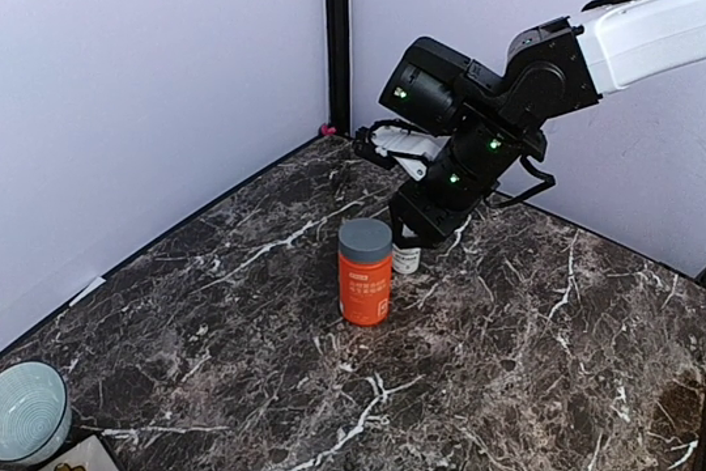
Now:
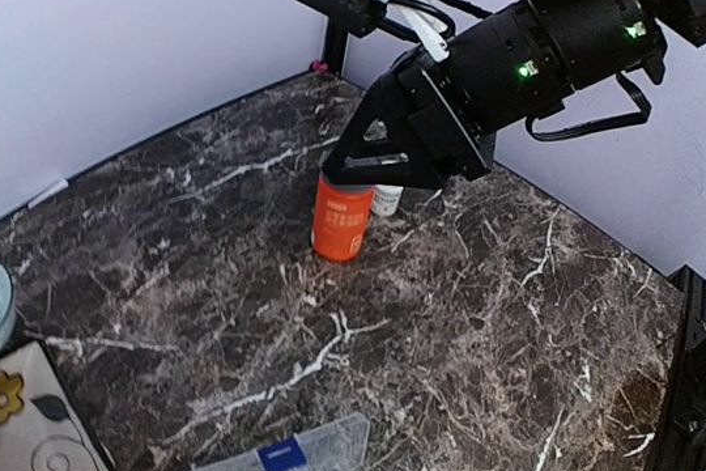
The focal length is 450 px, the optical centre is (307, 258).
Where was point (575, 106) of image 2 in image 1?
[578, 128]
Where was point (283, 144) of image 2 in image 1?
[303, 216]
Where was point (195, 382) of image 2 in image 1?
[247, 458]
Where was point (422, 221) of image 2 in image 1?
[445, 272]
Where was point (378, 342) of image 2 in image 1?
[415, 398]
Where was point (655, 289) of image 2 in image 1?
[683, 295]
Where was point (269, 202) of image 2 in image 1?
[297, 276]
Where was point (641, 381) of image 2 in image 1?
[678, 391]
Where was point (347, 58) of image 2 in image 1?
[352, 115]
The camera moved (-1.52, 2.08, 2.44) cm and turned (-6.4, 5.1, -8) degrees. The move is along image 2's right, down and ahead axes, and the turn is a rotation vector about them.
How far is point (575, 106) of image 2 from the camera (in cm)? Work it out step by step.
Match in image 1: (578, 128)
Lens distortion: too large to triangulate
Depth ≈ 55.7 cm
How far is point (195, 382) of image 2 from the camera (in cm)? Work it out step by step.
Match in image 1: (247, 458)
Lens distortion: too large to triangulate
Depth ≈ 35.9 cm
